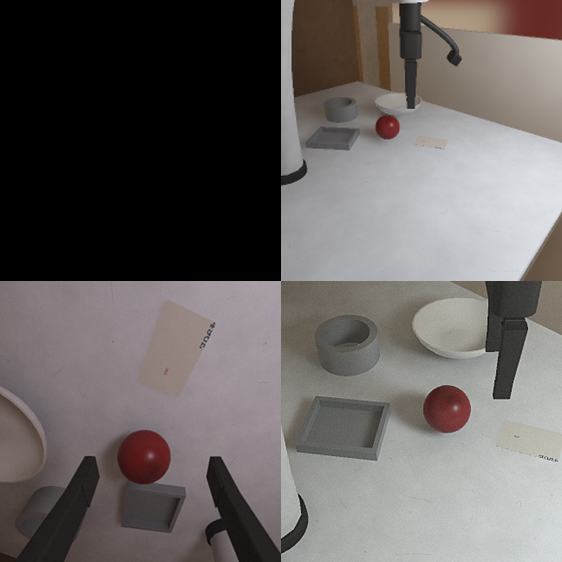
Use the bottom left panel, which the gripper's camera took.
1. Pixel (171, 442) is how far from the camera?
259 mm
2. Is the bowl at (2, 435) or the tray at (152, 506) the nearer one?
The bowl
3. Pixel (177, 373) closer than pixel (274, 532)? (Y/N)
Y
